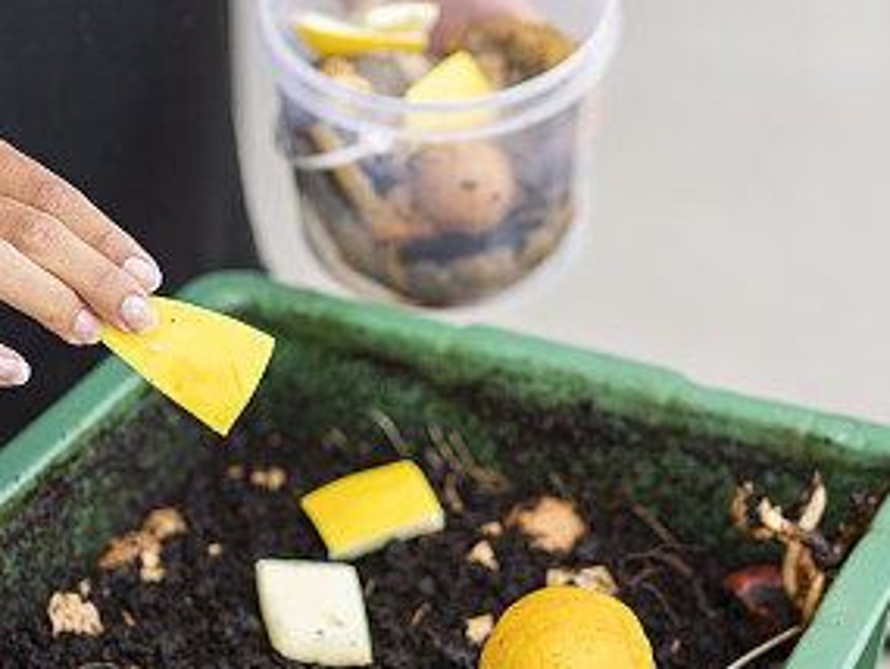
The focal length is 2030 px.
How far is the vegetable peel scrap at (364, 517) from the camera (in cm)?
108.4
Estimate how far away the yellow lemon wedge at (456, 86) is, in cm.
110.8
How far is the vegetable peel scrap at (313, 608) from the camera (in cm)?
101.8
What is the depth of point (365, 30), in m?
1.15
